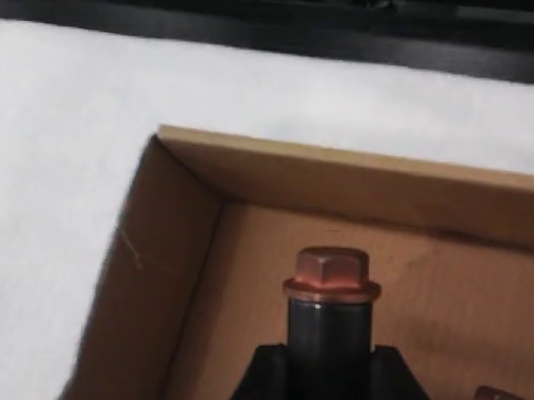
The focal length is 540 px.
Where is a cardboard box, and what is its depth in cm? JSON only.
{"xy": [529, 286], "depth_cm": 17.3}
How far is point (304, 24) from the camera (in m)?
0.229
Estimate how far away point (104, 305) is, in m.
0.158
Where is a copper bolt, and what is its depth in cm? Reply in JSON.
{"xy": [330, 273], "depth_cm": 10.0}
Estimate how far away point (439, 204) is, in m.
0.161
